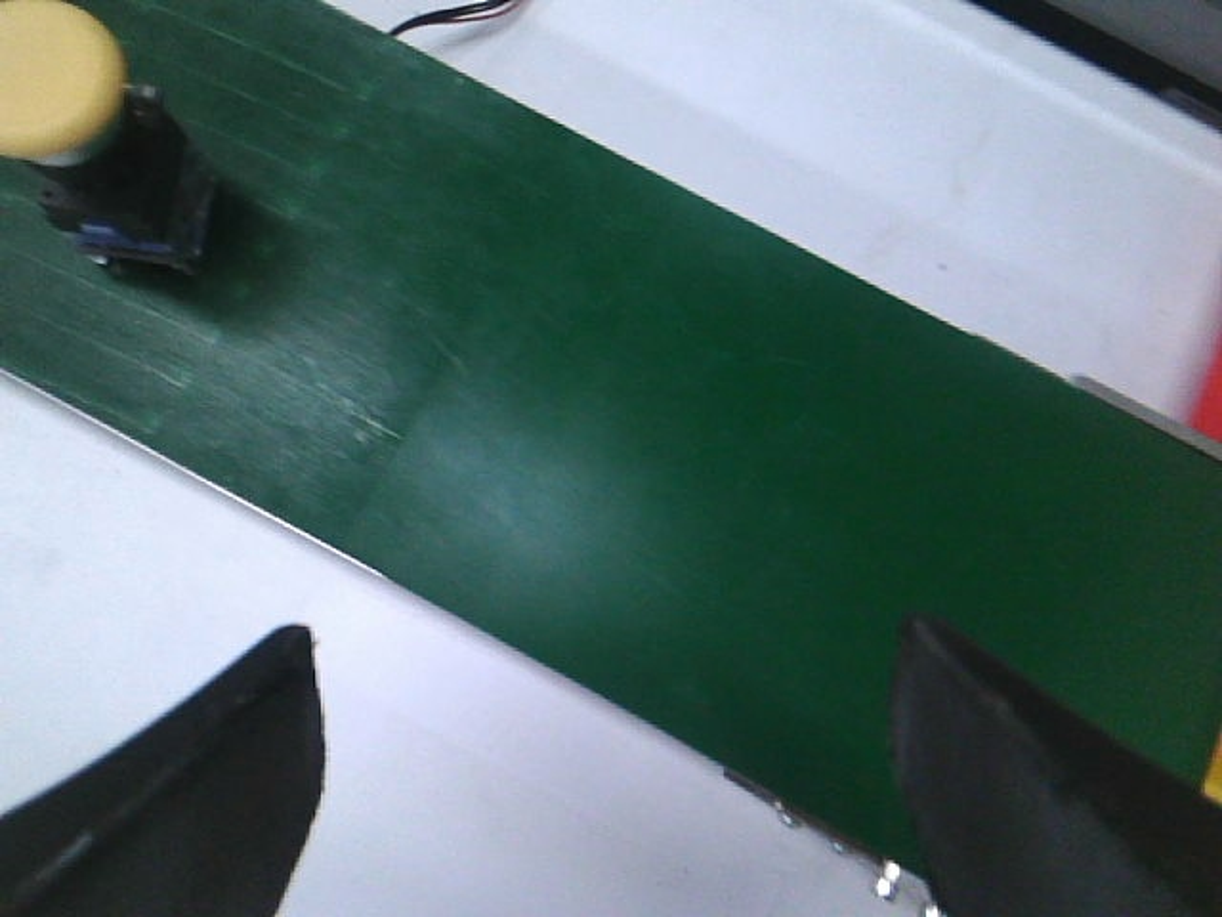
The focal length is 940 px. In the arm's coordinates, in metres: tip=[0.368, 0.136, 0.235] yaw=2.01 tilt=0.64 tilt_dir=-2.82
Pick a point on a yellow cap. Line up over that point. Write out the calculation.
Yellow cap: pixel (62, 62)
Going straight down, the gripper lands at: (573, 702)
Offset right in the picture ≈ -0.116 m
Offset up in the picture ≈ 0.137 m
Picture right, in the arm's axes = (cos(yaw), sin(yaw)) = (cos(2.01), sin(2.01)) = (-0.425, 0.905)
Picture up, in the arm's axes = (-sin(yaw), cos(yaw)) = (-0.905, -0.425)
Move = offset right × picture right + offset up × picture up = -0.116 × (-0.425, 0.905) + 0.137 × (-0.905, -0.425) = (-0.075, -0.163) m
Goal = tip + move = (0.368, 0.136) + (-0.075, -0.163) = (0.293, -0.027) m
Length of the move = √((-0.075)² + (-0.163)²) = 0.179 m
Already lined up (within 0.02 m)? 0.179 ≥ 0.02, so no
